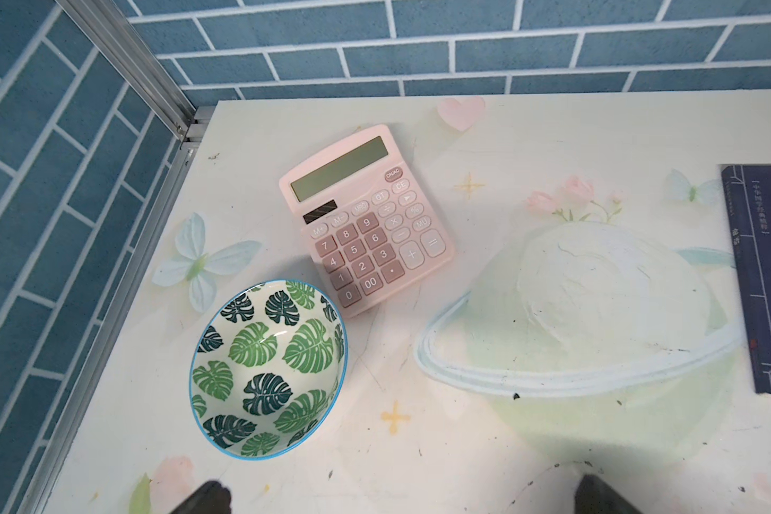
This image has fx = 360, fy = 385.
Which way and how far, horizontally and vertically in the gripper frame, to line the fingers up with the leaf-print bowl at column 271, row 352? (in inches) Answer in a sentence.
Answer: Shift 4.4 inches left and 4.1 inches down.
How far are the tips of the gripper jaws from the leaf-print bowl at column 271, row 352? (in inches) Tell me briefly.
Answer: About 9.5 inches straight-line.
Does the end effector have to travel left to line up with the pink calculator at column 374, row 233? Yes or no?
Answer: yes
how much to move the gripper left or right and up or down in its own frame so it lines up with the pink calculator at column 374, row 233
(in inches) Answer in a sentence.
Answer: It's 0.9 inches left and 0.9 inches down in the gripper's frame.
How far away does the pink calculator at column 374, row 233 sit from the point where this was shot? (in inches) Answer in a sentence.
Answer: Its depth is about 12.8 inches.
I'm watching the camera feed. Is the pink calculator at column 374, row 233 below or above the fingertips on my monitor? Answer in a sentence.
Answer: The pink calculator at column 374, row 233 appears above the fingertips in the picture.
